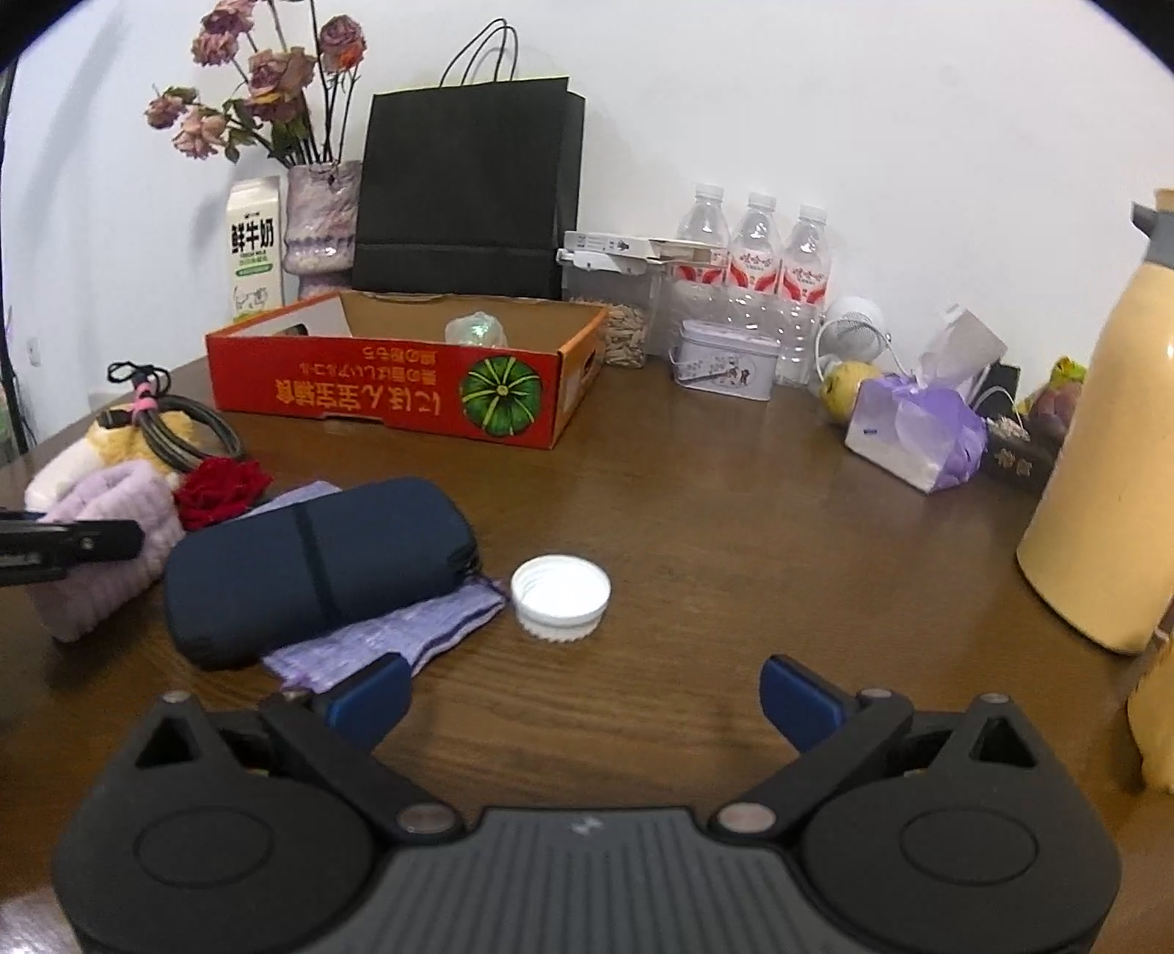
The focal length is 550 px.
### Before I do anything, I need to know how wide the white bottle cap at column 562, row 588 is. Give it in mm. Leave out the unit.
41

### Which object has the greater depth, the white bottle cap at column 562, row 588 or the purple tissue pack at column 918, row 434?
purple tissue pack

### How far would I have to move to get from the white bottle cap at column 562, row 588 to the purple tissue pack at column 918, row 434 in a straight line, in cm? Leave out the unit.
35

